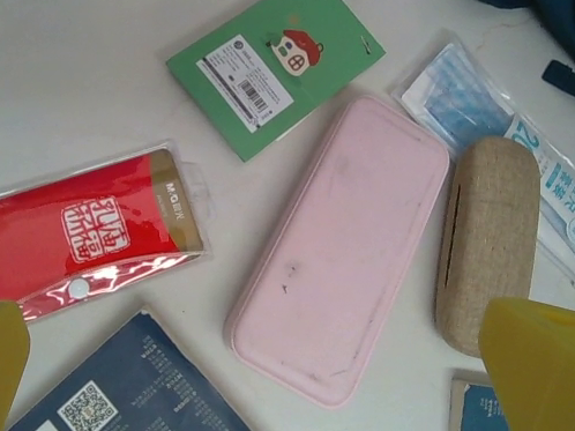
[request] To put the red packet at pixel (x=61, y=236) on the opposite side of the mask packet at pixel (x=476, y=108) in the camera's view, should it be moved right or left?
[A] left
[B] right
[reply] [B] right
[request] Which piece, left or right, would the red packet at pixel (x=61, y=236) land in if the picture were sliced top to bottom at a point between the red packet at pixel (x=61, y=236) and the mask packet at pixel (x=476, y=108)?
[A] left
[B] right
[reply] [A] left
